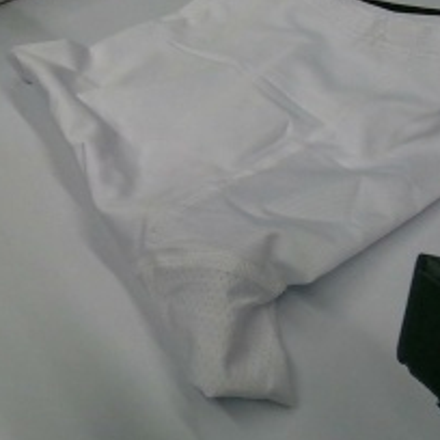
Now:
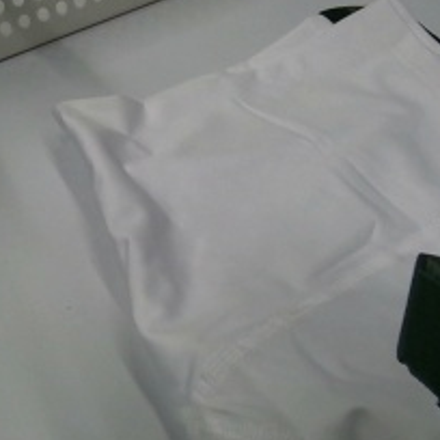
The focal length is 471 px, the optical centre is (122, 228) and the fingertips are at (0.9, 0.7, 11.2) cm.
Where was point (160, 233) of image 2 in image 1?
[111, 140]
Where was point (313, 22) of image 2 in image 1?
out of view
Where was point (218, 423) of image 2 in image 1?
[167, 259]
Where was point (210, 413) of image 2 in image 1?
[160, 253]
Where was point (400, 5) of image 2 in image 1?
out of view
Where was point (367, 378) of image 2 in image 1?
[283, 218]
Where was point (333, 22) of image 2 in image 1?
out of view
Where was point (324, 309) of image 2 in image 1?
[249, 179]
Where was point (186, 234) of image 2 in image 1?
[133, 143]
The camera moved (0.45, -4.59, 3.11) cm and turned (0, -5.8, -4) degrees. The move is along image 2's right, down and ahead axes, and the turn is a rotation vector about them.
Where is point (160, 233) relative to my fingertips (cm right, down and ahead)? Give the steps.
In image 1: (111, 140)
Lens distortion: small
With the camera's turn undone = (111, 140) rotated by (0, 5.8, 4) degrees = (165, 141)
Parallax in y = 141 - 233 = -92 px
Pixels from centre = 141 - 228 = -87 px
Depth = (focal length × move down - pixels from centre × move ahead) / parallax = (471 × (-4.59) - (-87) × 3.11) / (-92) = (-2161.89 - (-270.57)) / (-92) = -1891.32 / (-92) = 20.6 cm
Right of the camera = (x - centre x) × depth / focal length = (160 - 122) × 20.6 / 471 = 1.7 cm
Down from the camera = (y - centre y) × depth / focal length = (233 - 228) × 20.6 / 471 = 0.2 cm
From the fingertips = (right, down, depth) - fingertips = (1.7, 0.2, 20.6) - (0.9, 0.7, 11.2) = (0.8, -0.5, 9.4) cm
If I closed now, would that point be between the fingertips? no
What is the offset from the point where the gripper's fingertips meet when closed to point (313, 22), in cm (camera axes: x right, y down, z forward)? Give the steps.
In image 1: out of view, so can't triangulate
Depth by eye ≈ 29.0 cm
Right of the camera ≈ 11.9 cm
Down from the camera ≈ -12.8 cm
From the fingertips = (right, down, depth) - fingertips = (11.9, -12.8, 29.0) - (0.9, 0.7, 11.2) = (11.0, -13.5, 17.8) cm
If I closed now, would that point be between the fingertips? no
